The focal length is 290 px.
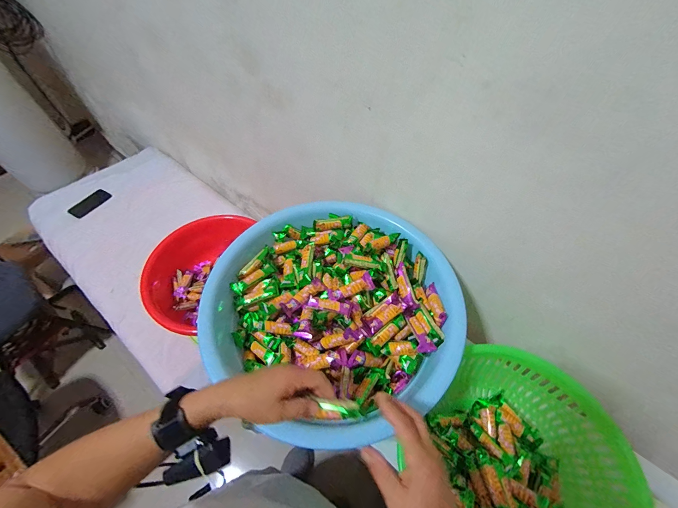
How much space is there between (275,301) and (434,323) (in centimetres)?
29.2

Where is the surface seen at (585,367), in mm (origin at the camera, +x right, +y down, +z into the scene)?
(485, 223, 570)

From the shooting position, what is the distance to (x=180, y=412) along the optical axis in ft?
1.04

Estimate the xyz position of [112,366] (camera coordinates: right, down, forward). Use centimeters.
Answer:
(-119.6, 59.4, 152.9)

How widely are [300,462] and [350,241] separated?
1076 millimetres

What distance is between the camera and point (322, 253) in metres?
0.63

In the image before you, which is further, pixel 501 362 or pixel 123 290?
pixel 123 290

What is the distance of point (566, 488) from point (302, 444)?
19.01 inches

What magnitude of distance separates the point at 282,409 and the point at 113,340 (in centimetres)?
165.1

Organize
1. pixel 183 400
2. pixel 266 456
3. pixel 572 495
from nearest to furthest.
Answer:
pixel 183 400 → pixel 572 495 → pixel 266 456

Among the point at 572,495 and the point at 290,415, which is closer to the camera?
the point at 290,415

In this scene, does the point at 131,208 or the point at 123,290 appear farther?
the point at 131,208

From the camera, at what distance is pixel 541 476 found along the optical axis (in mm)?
499

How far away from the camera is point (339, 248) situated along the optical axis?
0.60m

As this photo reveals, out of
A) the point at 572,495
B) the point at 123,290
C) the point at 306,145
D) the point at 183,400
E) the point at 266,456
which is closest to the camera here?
the point at 183,400

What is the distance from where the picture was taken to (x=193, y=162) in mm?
1420

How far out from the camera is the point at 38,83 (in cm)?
167.6

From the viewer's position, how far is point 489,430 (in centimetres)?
53.5

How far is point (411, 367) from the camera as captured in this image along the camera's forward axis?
50.7 cm

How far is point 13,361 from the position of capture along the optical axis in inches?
47.60

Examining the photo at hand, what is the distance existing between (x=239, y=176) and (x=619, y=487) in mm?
1279

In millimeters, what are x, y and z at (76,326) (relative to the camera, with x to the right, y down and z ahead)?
(-1234, 340, 1361)

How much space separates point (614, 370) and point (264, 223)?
0.72 m
